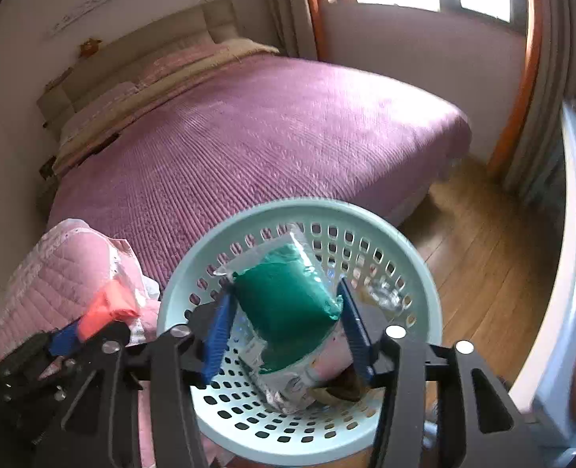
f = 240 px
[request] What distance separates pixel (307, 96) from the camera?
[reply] Approx. 83 cm
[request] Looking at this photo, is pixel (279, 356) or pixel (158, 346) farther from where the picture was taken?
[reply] Pixel (279, 356)
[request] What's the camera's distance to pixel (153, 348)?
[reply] Approx. 6 cm
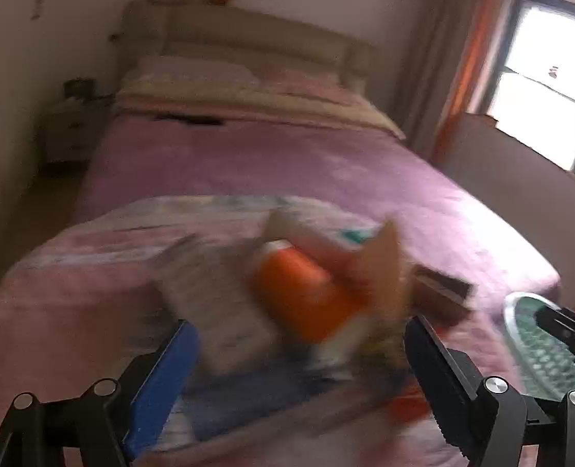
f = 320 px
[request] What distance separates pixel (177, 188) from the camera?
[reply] Approx. 82 cm
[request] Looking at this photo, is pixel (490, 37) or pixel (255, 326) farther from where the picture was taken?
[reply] Pixel (490, 37)
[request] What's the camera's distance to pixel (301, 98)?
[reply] Approx. 165 cm
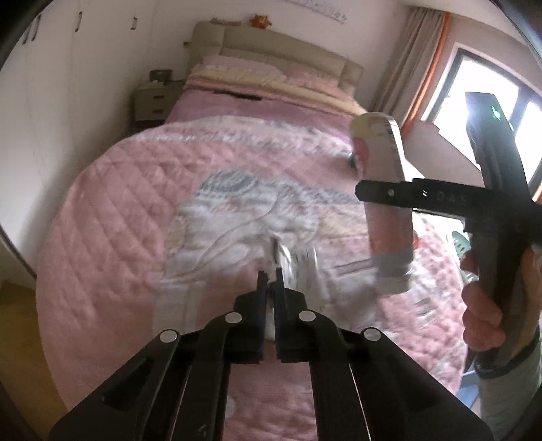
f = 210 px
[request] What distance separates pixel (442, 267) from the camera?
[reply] Approx. 24 cm
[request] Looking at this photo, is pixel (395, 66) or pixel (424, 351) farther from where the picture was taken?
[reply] Pixel (395, 66)
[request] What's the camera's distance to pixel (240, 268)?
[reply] Approx. 16 cm
